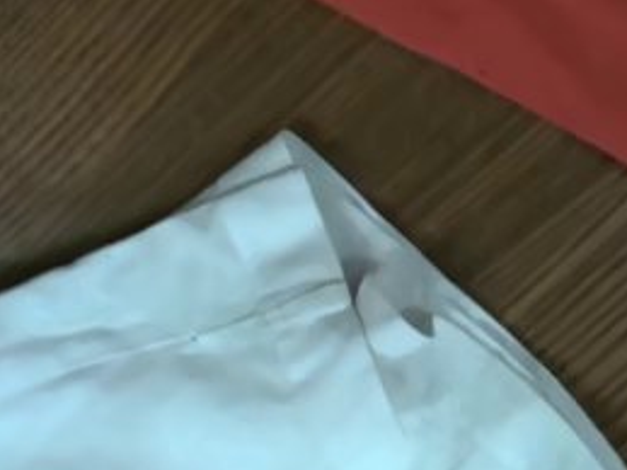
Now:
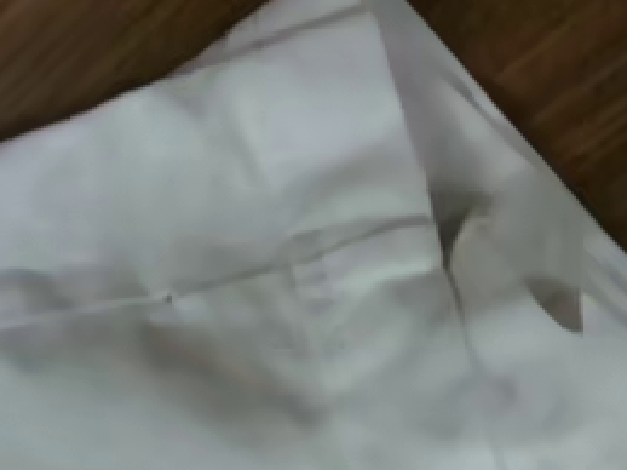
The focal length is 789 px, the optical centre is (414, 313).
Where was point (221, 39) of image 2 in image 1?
[213, 185]
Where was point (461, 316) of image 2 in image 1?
[364, 333]
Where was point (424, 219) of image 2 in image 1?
[339, 279]
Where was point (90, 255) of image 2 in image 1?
[132, 317]
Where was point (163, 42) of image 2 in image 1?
[175, 185]
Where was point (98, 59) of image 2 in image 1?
[134, 197]
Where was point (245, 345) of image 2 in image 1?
[235, 365]
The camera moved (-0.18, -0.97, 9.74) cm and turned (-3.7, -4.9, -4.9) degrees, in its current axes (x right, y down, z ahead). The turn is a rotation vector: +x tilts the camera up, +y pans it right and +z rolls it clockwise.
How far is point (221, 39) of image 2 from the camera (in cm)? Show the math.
In image 1: (213, 185)
Lens distortion: small
With the camera's turn undone = (213, 185) rotated by (3.7, 4.9, 4.9) degrees = (295, 121)
Shift in y = 121 - 39 = 82 px
Pixels from centre = 121 - 313 = -192 px
Depth = (focal length * move down - pixels from centre * move ahead) / shift = (789 * (-0.97) - (-192) * 9.74) / 82 = (-765.33 - (-1870.08)) / 82 = 1104.75 / 82 = 13.5 cm
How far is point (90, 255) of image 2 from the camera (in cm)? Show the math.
In image 1: (132, 317)
Lens distortion: small
With the camera's turn undone = (132, 317) rotated by (3.7, 4.9, 4.9) degrees = (208, 246)
Shift in x = 208 - 90 = 118 px
Pixels from centre = 208 - 414 = -206 px
Depth = (focal length * move right - pixels from centre * move ahead) / shift = (789 * (-0.18) - (-206) * 9.74) / 118 = (-142.02 - (-2006.44)) / 118 = 1864.42 / 118 = 15.8 cm
